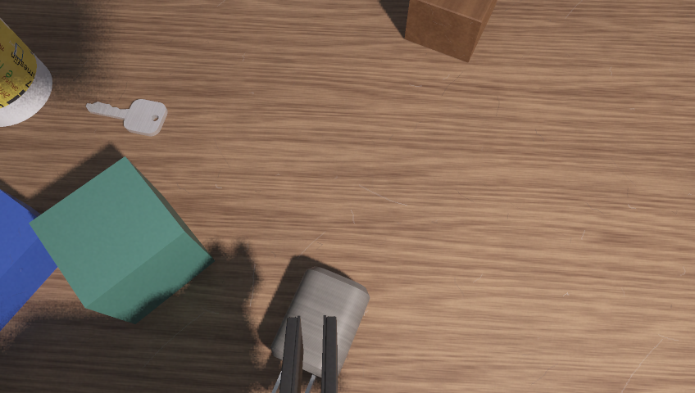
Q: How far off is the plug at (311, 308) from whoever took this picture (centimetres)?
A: 20.7 cm
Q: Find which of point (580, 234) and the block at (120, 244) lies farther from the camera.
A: point (580, 234)
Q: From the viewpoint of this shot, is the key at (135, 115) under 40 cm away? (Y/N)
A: Y
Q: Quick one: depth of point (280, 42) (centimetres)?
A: 28.9 cm
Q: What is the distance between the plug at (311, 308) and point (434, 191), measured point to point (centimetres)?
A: 9.0 cm
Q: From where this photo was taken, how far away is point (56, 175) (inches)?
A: 10.1 in
